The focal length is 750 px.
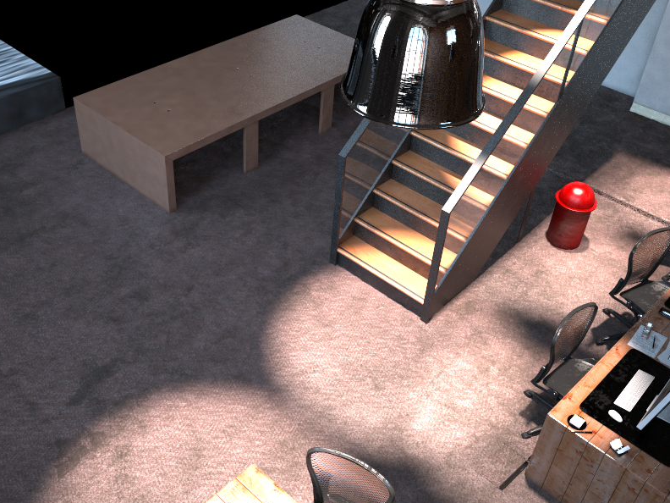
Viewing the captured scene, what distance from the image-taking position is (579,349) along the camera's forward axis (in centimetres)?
688

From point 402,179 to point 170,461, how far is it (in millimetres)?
3508

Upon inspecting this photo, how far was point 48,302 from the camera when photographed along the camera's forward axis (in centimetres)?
683

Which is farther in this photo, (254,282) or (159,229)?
(159,229)

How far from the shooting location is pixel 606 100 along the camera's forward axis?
34.8ft

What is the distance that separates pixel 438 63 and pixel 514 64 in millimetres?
5507

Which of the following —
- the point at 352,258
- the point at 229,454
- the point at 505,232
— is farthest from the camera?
the point at 505,232

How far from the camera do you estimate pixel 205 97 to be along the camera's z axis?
8482 millimetres

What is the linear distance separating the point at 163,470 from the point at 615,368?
3.45 m

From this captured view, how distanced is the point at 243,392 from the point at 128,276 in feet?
5.98

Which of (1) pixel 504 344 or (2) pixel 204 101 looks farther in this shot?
(2) pixel 204 101

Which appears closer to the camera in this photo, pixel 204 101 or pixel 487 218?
pixel 487 218

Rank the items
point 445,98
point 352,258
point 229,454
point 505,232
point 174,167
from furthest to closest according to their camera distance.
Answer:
point 174,167
point 505,232
point 352,258
point 229,454
point 445,98

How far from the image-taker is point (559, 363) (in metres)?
6.72

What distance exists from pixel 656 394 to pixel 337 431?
2364mm

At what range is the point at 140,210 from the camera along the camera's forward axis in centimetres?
798

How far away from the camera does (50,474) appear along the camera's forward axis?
18.0 feet

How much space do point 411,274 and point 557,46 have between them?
2.40m

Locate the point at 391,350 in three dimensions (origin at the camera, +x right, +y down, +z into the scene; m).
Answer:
(0.49, 0.88, 6.69)

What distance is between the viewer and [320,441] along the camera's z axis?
5.90 metres

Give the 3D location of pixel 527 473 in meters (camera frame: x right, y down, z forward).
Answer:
(1.45, 1.67, 5.78)

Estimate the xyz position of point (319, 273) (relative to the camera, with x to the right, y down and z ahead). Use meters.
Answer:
(-0.16, 0.22, 7.40)

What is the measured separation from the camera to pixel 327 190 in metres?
8.49
